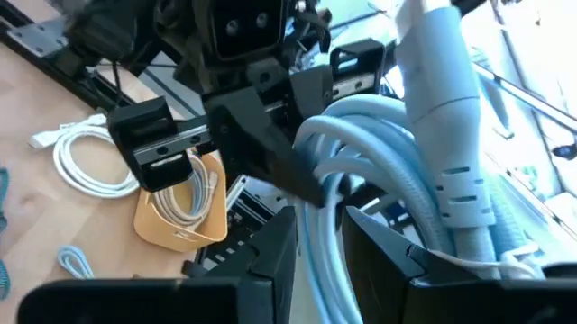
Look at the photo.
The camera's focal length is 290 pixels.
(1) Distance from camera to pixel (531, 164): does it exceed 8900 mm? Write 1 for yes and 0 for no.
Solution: 0
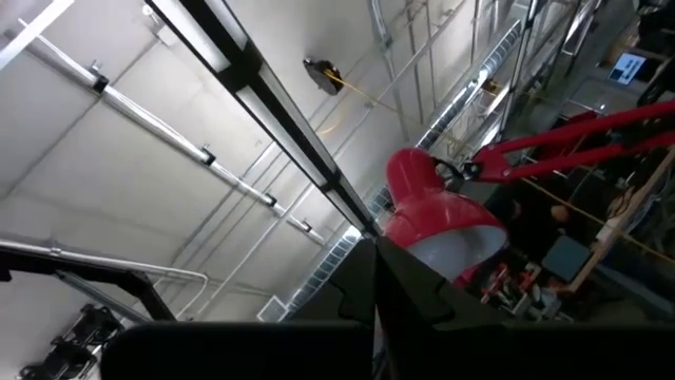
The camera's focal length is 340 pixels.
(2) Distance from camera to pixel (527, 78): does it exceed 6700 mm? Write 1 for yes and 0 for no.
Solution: 0
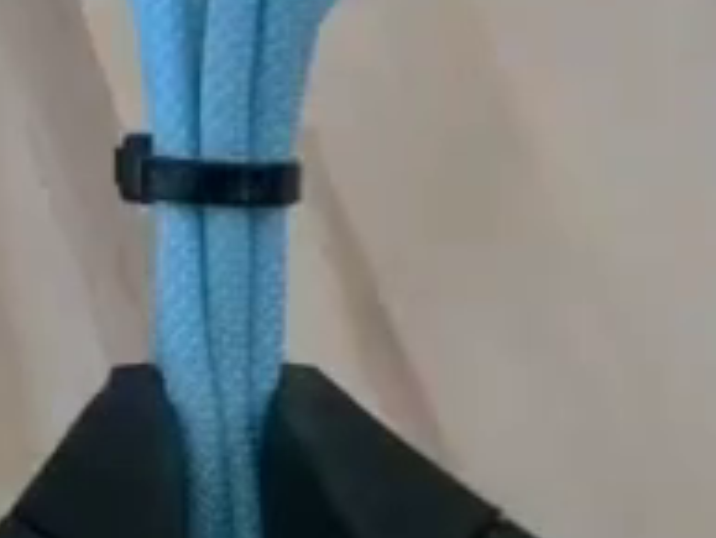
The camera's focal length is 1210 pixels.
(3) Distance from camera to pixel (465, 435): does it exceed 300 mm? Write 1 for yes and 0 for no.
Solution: 0
